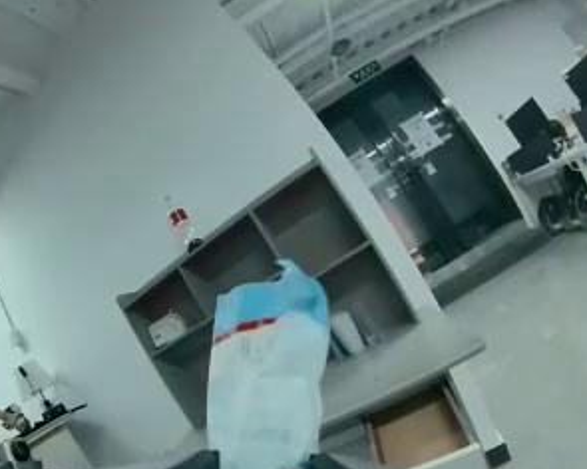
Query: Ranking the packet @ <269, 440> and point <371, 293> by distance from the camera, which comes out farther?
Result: point <371, 293>
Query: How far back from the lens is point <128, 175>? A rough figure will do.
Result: 114 cm
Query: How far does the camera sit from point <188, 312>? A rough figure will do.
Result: 106 cm
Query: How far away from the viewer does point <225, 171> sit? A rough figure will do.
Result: 106 cm
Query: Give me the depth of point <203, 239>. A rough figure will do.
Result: 96 cm
